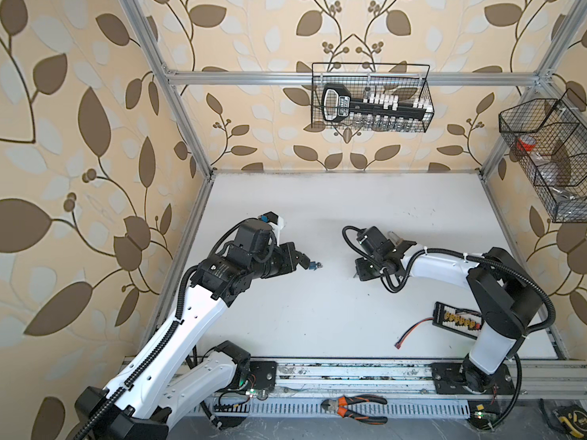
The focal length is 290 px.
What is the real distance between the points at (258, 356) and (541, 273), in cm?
91.9
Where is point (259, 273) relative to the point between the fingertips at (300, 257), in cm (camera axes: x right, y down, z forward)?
-6.9, 0.3, -15.3
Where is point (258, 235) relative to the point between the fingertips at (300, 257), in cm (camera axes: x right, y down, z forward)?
-6.3, -7.8, -18.7
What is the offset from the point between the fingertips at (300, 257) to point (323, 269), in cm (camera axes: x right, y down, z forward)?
5.3, 7.7, 20.7
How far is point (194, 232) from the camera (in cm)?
106.5
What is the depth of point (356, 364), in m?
0.782
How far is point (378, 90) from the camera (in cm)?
96.2
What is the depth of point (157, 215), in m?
0.938
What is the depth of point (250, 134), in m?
1.122
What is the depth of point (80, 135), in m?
0.647
